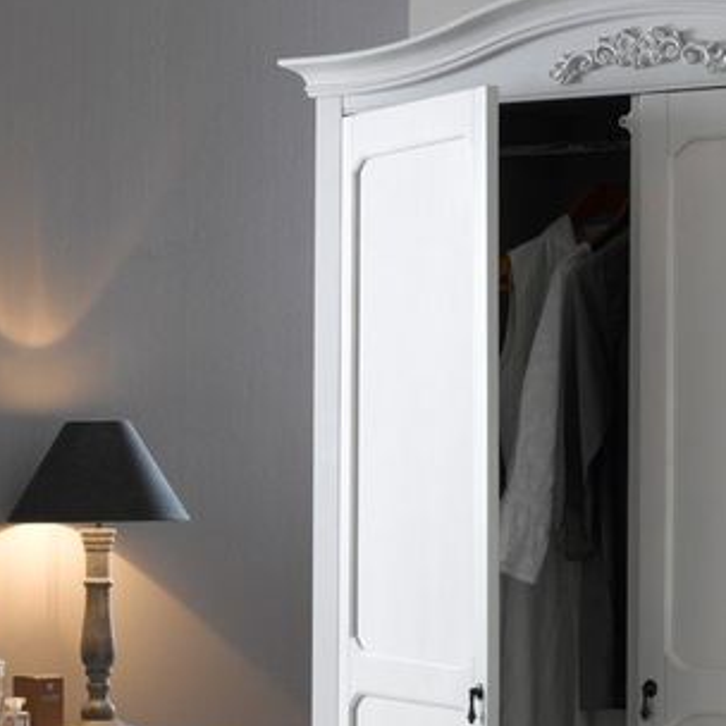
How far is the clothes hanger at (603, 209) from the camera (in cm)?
436.7
